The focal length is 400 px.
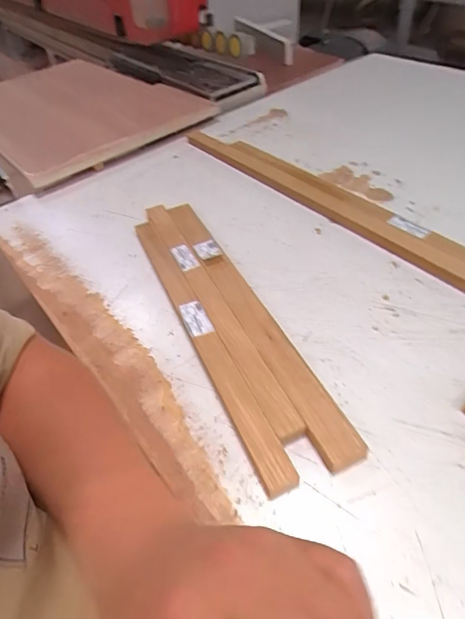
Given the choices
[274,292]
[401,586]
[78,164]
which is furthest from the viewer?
[78,164]

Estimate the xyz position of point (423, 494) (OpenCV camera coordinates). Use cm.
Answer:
(17.5, 16.9, 36.9)

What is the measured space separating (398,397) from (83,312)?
0.42m

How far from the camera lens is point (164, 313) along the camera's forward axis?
0.54 meters

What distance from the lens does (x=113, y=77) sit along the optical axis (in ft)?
4.40

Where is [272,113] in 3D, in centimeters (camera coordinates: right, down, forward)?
(9.6, -46.5, 95.7)

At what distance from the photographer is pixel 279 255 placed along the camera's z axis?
0.62 metres

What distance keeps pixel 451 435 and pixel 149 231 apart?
0.50 metres

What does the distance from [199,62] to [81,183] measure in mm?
635

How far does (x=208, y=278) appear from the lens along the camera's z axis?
0.56 m

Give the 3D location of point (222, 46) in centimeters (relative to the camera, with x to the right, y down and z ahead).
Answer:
(-2.4, -65.1, 100.1)

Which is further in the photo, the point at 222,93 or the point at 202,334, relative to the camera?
the point at 222,93

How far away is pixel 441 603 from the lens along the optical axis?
0.32 m

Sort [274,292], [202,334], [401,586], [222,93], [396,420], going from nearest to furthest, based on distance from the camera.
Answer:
[401,586]
[396,420]
[202,334]
[274,292]
[222,93]

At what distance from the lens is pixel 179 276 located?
0.57m

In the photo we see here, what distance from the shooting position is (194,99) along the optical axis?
102.4cm

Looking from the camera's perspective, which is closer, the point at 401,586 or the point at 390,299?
the point at 401,586

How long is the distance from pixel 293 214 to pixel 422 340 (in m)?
0.30

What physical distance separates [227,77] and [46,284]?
78.7 centimetres

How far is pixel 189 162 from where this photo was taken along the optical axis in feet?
2.79

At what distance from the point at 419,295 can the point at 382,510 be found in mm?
296

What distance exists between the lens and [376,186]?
761 millimetres

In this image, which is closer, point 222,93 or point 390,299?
point 390,299
